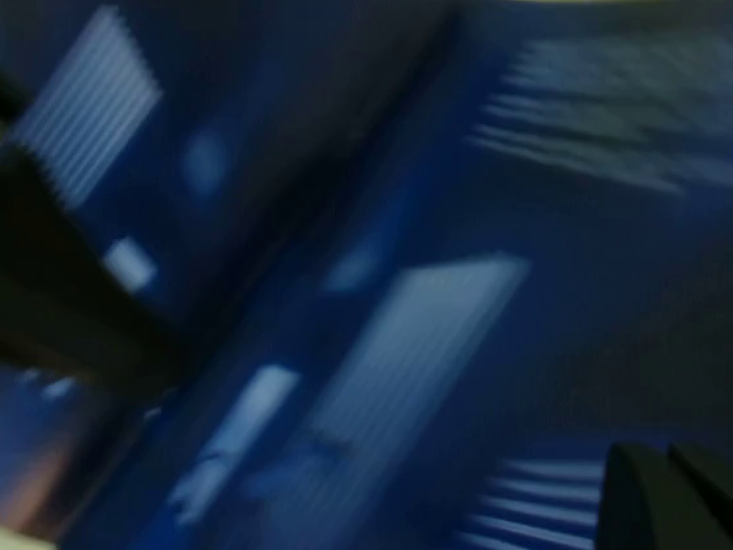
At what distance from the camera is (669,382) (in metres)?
0.273

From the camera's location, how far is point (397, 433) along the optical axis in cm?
28.6

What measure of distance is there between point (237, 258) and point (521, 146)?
0.391 ft

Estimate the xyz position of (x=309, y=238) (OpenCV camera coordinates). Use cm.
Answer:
(-2.3, -1.5, 31.2)

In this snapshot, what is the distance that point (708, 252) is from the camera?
0.280 metres

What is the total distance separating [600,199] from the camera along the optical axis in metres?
0.290

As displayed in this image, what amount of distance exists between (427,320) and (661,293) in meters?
0.082

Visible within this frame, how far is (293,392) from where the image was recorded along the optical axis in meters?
0.299

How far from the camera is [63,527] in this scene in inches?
12.05

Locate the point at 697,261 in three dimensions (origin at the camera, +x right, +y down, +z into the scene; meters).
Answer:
(0.115, -0.004, 0.280)

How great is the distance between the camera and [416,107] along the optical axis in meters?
0.313

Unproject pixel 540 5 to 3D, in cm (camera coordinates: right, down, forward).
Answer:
(6.8, -10.5, 31.3)

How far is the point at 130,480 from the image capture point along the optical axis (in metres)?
0.305

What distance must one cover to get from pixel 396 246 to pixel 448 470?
8.6cm

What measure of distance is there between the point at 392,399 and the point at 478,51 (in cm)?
14.0

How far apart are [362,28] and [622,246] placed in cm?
13.0

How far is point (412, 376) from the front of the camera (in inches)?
11.38

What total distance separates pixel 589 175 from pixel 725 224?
4.9cm
